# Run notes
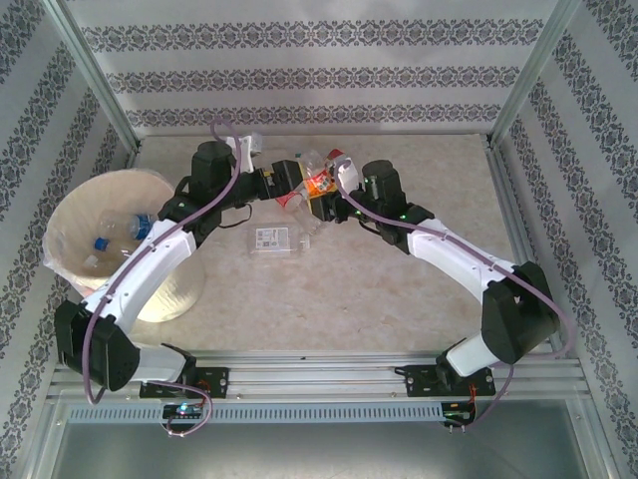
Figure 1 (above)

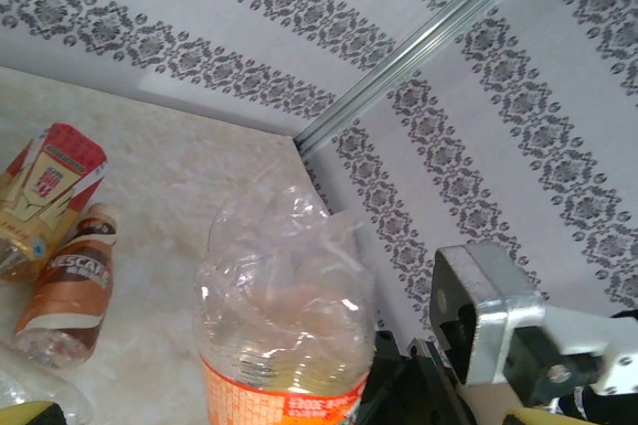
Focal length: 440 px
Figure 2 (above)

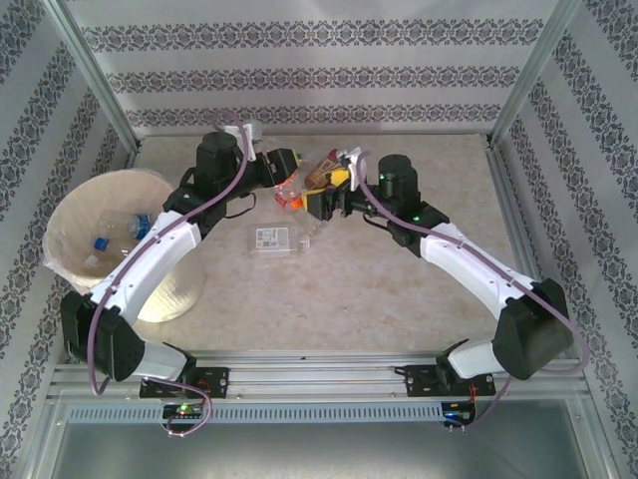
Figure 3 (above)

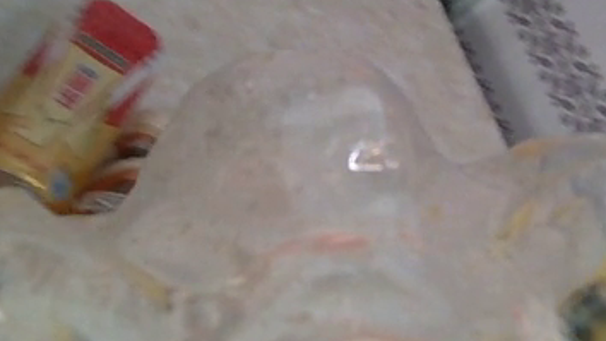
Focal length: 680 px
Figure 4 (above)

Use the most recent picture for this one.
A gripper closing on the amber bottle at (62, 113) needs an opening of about 6.8cm.
